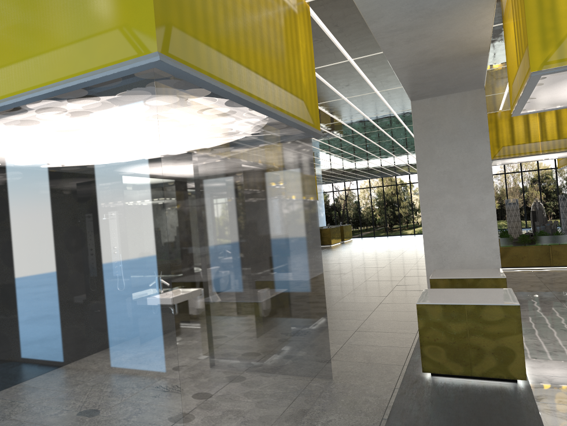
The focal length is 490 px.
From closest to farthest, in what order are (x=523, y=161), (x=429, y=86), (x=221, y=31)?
(x=221, y=31)
(x=429, y=86)
(x=523, y=161)

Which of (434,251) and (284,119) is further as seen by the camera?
(434,251)

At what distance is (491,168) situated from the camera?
13609 mm

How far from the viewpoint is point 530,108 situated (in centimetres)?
986

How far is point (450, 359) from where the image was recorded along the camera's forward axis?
26.5ft

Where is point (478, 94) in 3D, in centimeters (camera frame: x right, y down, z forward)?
(456, -287, 1367)

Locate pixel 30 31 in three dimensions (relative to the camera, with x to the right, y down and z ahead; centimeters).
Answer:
(-223, -165, 408)

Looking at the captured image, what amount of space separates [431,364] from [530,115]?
15.2 metres

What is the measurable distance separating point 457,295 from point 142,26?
271 inches

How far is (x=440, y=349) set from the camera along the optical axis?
813 centimetres

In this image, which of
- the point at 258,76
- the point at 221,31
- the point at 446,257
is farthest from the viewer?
the point at 446,257

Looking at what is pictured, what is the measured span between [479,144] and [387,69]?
2.99m

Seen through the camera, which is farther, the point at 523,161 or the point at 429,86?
the point at 523,161

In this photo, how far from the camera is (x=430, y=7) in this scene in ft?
25.2

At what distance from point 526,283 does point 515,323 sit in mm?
10504

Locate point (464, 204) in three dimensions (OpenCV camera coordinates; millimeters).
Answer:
(4327, -205, 13789)

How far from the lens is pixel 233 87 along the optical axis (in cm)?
503

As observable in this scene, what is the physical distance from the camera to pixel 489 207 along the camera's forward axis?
44.7 ft

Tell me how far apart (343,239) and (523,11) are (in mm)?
41657

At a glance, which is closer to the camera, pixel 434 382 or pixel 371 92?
pixel 434 382

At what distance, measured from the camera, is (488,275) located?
11.0 m

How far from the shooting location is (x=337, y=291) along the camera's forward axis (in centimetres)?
1766

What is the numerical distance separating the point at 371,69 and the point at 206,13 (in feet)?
27.7
